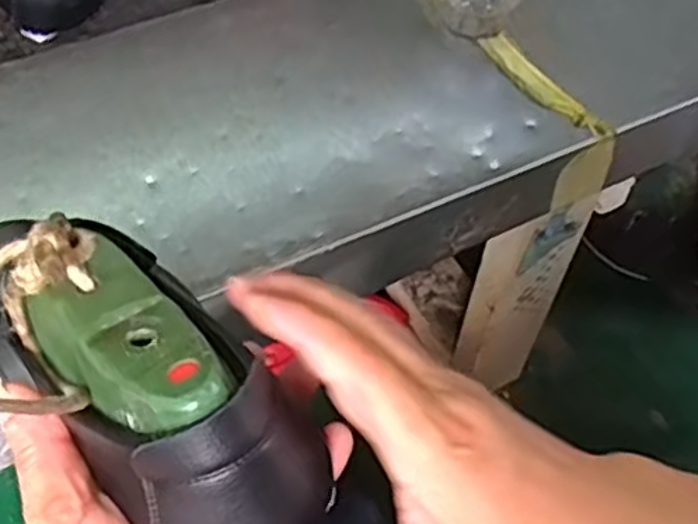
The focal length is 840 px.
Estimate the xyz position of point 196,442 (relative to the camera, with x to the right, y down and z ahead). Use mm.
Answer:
(-45, 53, 246)

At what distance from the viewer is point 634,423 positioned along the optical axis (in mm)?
1204

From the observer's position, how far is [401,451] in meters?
0.269

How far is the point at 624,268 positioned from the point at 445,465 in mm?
1113

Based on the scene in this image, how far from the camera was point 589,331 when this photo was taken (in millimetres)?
1253

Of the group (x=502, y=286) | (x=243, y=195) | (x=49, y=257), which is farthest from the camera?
(x=502, y=286)

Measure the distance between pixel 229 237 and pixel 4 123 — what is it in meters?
0.159

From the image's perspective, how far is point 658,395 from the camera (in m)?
1.187

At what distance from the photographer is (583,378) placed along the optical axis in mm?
1254

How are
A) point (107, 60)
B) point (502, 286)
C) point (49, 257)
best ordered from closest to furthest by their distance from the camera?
point (49, 257)
point (107, 60)
point (502, 286)

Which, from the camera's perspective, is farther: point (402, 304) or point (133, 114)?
point (402, 304)

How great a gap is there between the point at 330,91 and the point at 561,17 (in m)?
0.186

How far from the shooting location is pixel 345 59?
0.555 m

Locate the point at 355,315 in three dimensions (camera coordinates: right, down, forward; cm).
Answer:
(0.2, 1.9, 29.3)

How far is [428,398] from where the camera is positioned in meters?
0.278

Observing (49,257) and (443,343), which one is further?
(443,343)

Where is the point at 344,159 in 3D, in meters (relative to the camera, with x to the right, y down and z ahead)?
(-0.003, -0.061, 0.505)

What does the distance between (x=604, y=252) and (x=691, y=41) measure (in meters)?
0.754

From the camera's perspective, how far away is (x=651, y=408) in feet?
3.885

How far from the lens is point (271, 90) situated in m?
0.536

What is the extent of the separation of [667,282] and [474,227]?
0.879m

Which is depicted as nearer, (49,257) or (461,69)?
(49,257)

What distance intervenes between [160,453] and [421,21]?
0.417m
